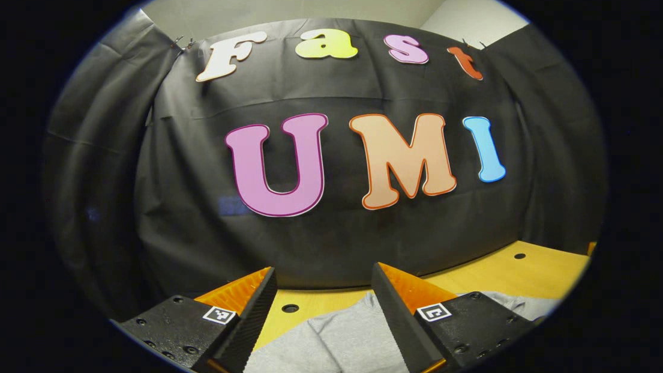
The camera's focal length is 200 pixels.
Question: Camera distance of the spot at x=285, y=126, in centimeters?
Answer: 54.1 centimetres

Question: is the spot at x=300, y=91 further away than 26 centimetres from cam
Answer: yes

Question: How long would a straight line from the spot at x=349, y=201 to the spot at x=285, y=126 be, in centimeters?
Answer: 31.9 centimetres

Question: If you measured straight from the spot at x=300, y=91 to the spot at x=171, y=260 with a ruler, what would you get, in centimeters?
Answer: 81.9 centimetres

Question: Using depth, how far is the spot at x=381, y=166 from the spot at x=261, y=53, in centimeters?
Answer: 68.9 centimetres

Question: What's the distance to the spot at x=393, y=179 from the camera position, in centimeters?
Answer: 55.6 centimetres

